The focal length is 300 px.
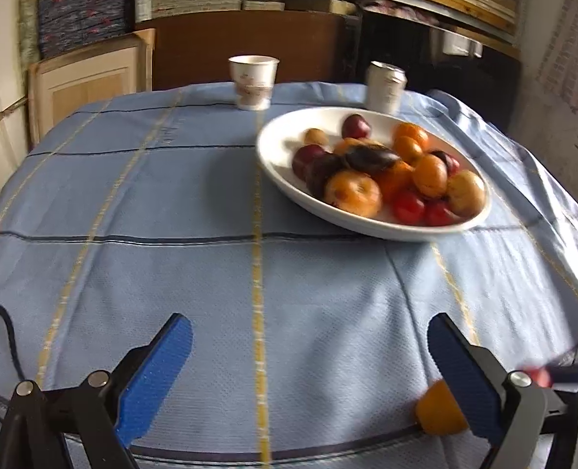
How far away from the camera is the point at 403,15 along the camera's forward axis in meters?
1.035

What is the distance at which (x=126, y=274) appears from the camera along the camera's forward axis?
8.18 inches

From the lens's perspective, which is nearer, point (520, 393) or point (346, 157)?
point (520, 393)

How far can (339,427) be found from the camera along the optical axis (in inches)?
5.54

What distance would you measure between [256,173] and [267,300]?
0.524ft

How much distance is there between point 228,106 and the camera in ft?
1.529

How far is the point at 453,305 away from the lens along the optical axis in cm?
20.3

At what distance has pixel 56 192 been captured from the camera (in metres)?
0.271

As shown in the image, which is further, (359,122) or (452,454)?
(359,122)

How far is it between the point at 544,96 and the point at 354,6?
109.2 centimetres

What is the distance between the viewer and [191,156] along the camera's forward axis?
0.337 metres

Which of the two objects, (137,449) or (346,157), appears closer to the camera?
(137,449)

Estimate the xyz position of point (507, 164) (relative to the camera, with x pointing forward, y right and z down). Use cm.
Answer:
(40.0, 37.1, -12.1)

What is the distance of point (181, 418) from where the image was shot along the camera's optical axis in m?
0.139

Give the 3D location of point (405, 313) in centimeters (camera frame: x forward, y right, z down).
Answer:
(19.8, 8.3, 5.7)

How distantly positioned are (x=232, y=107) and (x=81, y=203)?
0.299 m

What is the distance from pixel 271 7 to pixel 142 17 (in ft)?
1.861
